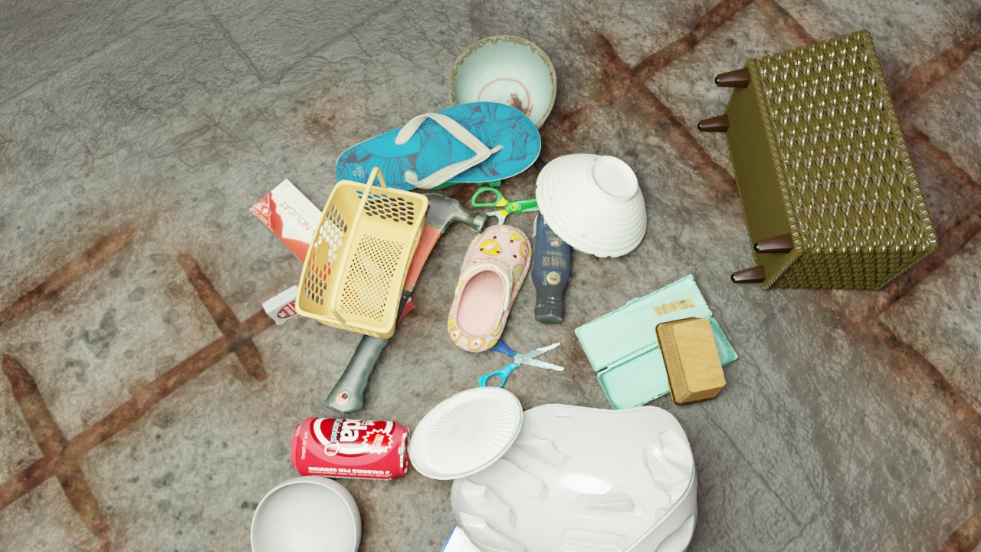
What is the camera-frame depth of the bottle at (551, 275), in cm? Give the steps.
Edge pixels: (541, 214), (539, 322)
True span parallel to the image plane: about 15.1 cm
Apparent span = sqrt((541 - 539)^2 + (322 - 214)^2) = 108 px
Focal length: about 700 px
Depth = focal length * true span / apparent span = 700 * 15.1 / 108 = 97.9 cm
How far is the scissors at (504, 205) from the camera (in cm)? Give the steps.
Edge pixels: (474, 192), (539, 210)
True span parallel to the image plane: about 9.9 cm
Apparent span = sqrt((539 - 474)^2 + (210 - 192)^2) = 67 px
Depth = focal length * true span / apparent span = 700 * 9.9 / 67 = 103.4 cm
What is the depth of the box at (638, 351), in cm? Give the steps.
Edge pixels: (596, 377), (714, 318)
True span parallel to the image plane: about 18.1 cm
Apparent span = sqrt((714 - 596)^2 + (377 - 318)^2) = 132 px
Depth = focal length * true span / apparent span = 700 * 18.1 / 132 = 96.0 cm
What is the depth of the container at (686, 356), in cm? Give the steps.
Edge pixels: (681, 319), (701, 401)
True span parallel to the image plane: about 11.0 cm
Apparent span = sqrt((701 - 681)^2 + (401 - 319)^2) = 84 px
Depth = focal length * true span / apparent span = 700 * 11.0 / 84 = 91.7 cm
